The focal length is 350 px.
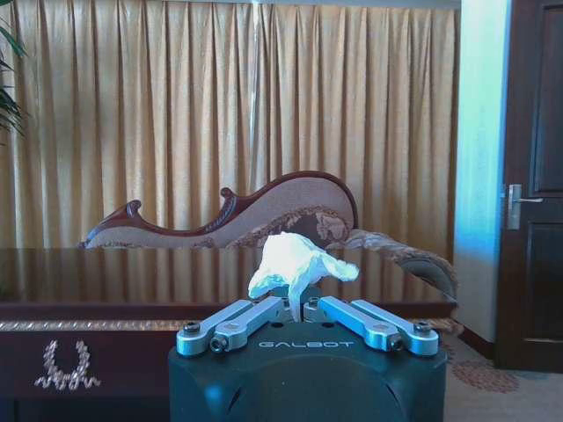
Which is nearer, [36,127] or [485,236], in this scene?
[485,236]

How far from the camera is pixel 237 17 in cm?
254.2

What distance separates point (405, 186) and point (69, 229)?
8.610ft

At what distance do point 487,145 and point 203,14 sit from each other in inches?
84.82

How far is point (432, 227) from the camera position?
275.8cm

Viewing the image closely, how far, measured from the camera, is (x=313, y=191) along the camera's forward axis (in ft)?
6.847

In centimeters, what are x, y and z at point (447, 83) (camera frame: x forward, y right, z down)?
(265.8, 132.0, -101.6)

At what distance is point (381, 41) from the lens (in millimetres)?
2641

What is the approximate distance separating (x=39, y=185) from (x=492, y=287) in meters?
3.133

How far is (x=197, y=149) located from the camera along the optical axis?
2.625 meters

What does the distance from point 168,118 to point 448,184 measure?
222.5 cm

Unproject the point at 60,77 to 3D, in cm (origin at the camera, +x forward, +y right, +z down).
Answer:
(251.8, -160.8, -100.4)

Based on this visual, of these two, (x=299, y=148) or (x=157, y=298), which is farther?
(x=299, y=148)

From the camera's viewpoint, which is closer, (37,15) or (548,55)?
(548,55)

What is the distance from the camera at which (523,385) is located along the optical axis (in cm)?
166.9

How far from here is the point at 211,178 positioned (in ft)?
8.627

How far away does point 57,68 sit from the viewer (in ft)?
8.242
